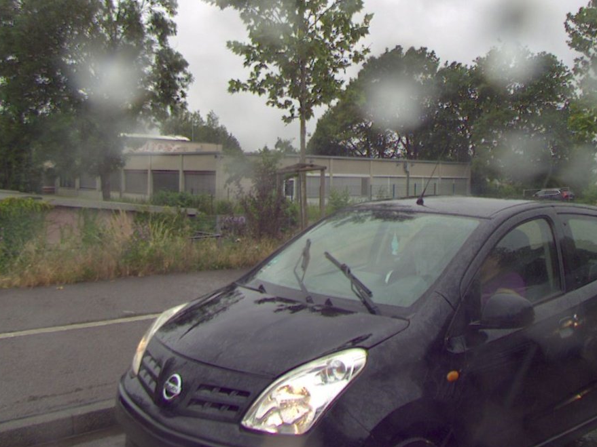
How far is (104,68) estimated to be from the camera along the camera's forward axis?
118ft

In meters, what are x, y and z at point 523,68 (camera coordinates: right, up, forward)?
(21.16, 14.14, 63.30)

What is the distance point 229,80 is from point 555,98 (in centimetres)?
5770

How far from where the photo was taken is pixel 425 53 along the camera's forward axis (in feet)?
239

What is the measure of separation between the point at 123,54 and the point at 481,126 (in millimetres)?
37754

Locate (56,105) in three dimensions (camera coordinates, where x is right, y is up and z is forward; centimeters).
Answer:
(-1203, 562, 3289)

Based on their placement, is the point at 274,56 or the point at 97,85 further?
the point at 97,85

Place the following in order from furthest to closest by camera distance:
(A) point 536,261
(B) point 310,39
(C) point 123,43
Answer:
1. (C) point 123,43
2. (B) point 310,39
3. (A) point 536,261

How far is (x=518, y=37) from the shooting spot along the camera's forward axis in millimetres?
65945

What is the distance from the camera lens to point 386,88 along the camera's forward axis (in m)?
74.3

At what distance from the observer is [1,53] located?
29.7 metres

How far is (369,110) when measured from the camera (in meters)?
77.7

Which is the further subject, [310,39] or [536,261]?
[310,39]

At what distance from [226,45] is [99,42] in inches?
1142

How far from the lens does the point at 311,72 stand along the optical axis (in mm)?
12771

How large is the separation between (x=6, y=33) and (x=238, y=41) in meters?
21.0

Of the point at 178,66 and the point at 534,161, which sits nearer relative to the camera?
the point at 178,66

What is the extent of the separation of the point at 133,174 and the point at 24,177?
9.24 m

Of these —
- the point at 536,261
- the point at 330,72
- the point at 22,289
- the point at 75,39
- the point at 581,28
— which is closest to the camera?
the point at 536,261

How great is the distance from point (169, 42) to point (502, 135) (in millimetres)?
44207

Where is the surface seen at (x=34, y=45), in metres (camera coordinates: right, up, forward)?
(-12.13, 7.90, 30.36)

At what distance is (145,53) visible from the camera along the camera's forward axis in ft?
117

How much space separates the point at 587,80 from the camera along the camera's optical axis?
2004cm
